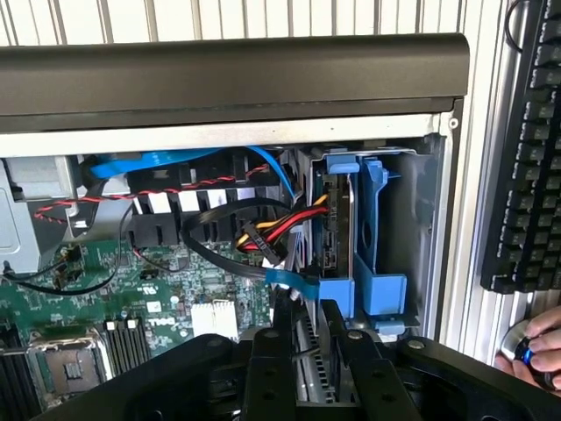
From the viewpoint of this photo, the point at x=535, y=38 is 31.5 cm away.
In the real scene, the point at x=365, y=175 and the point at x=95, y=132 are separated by 16.2 cm, point to point.
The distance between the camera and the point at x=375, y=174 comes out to 21.1 cm.
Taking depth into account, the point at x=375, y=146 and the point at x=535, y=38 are 25.6 cm apart.
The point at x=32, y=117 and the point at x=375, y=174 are 18.2 cm apart.
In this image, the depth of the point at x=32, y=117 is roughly 15.9 cm.
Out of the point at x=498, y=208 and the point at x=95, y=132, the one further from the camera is the point at x=498, y=208.
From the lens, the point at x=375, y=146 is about 18.7 cm away.
